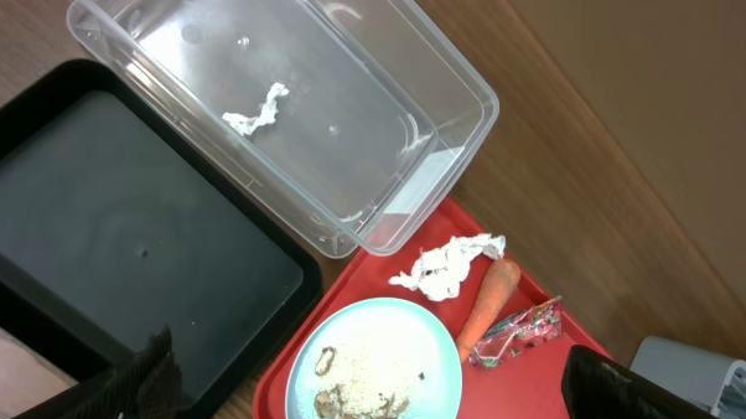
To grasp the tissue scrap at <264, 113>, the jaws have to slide left.
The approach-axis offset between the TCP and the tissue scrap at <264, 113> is 32 centimeters.
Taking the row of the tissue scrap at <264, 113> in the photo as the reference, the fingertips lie below it.
